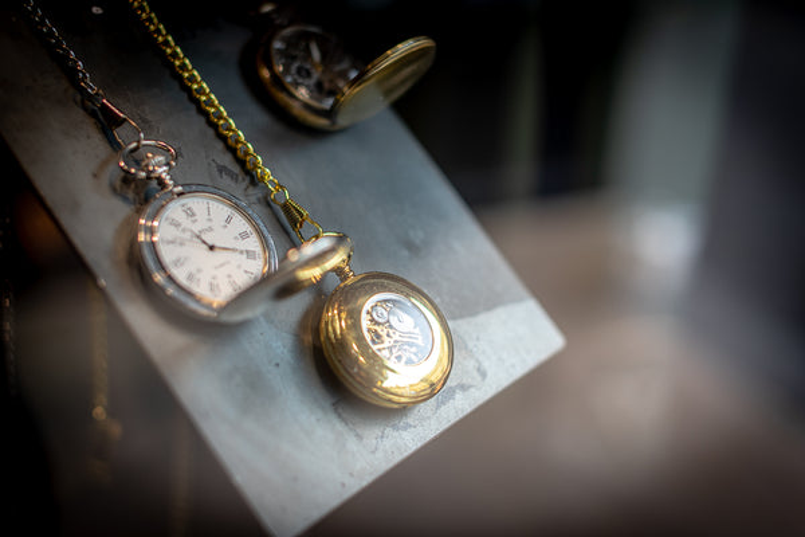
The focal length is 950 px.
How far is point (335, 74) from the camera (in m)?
0.35
